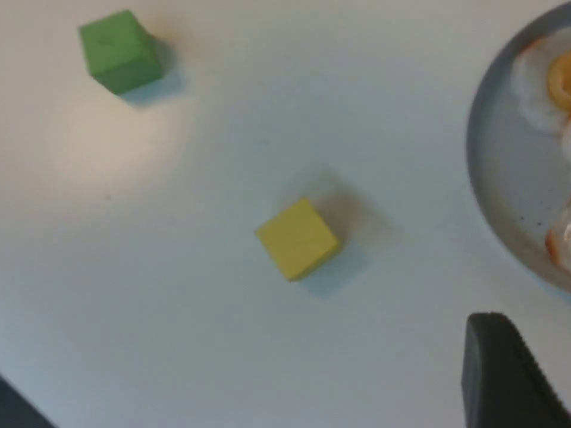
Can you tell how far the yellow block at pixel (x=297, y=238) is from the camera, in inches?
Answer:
It's about 11.8 inches away.
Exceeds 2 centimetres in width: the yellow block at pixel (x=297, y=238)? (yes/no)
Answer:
Yes
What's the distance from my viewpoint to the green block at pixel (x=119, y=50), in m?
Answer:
0.326 metres, roughly.
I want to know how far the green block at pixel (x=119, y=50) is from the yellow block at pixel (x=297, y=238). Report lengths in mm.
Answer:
Straight line: 158 millimetres.
